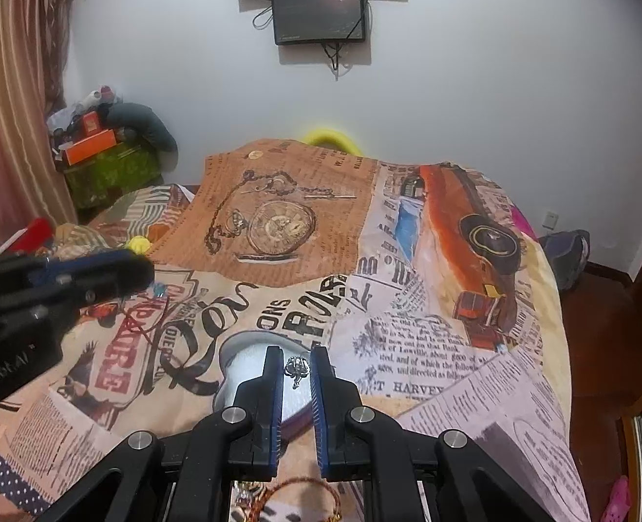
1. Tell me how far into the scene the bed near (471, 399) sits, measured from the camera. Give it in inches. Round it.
9 inches
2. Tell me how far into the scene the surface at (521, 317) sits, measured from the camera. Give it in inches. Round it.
17 inches
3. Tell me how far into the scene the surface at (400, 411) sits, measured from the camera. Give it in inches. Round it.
9 inches
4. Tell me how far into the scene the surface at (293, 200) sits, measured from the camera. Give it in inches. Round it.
23 inches
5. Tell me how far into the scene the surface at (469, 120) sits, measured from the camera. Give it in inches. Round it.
44 inches
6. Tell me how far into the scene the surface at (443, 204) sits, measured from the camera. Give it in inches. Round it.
25 inches
